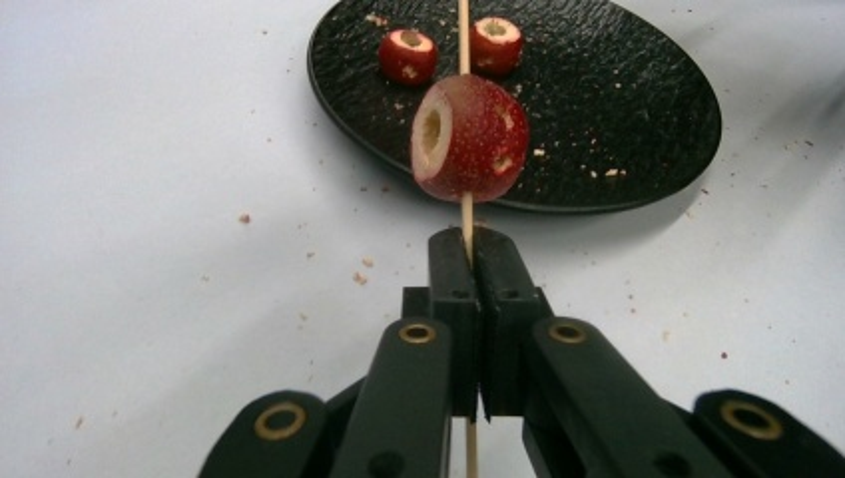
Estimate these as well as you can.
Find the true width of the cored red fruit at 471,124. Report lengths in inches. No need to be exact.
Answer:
It's about 1 inch across.
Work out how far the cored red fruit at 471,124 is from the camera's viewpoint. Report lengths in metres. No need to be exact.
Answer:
I'd say 0.08 metres.
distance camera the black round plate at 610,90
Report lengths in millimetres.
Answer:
The depth is 237 millimetres.
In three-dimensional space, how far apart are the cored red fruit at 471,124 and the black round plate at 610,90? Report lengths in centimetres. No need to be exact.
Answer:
About 19 centimetres.
